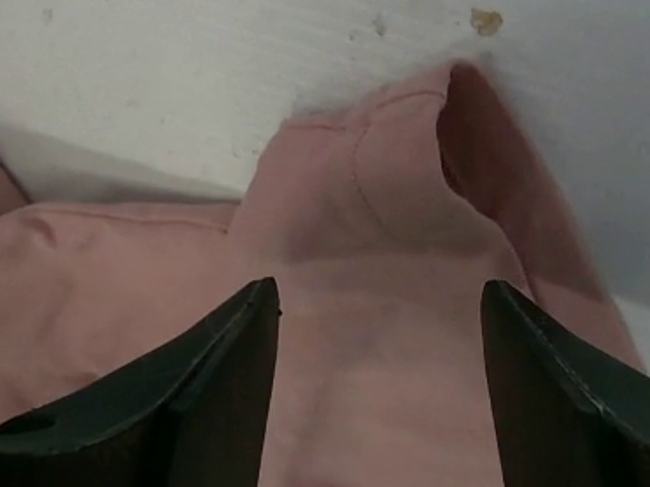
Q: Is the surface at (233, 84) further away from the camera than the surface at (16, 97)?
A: No.
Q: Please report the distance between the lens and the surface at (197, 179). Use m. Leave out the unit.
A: 0.198
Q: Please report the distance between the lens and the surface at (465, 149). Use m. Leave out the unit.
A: 0.147
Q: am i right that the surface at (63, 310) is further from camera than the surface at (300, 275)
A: Yes.
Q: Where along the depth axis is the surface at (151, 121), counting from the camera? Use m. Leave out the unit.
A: 0.196
